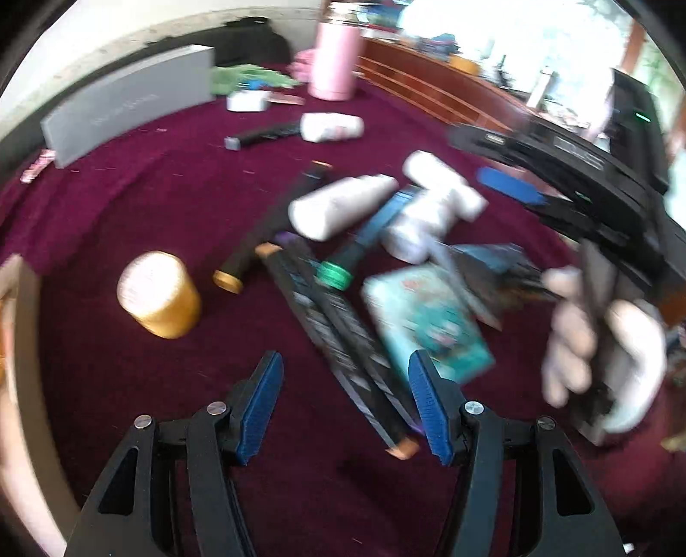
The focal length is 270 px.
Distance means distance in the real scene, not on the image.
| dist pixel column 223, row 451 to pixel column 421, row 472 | 110 millimetres |
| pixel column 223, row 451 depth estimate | 56 millimetres |
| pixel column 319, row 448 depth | 113 millimetres |
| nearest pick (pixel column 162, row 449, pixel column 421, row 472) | pixel column 162, row 449 |
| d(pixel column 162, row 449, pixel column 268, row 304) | 106 millimetres |
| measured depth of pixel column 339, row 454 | 113 millimetres |
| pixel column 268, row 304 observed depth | 153 millimetres |
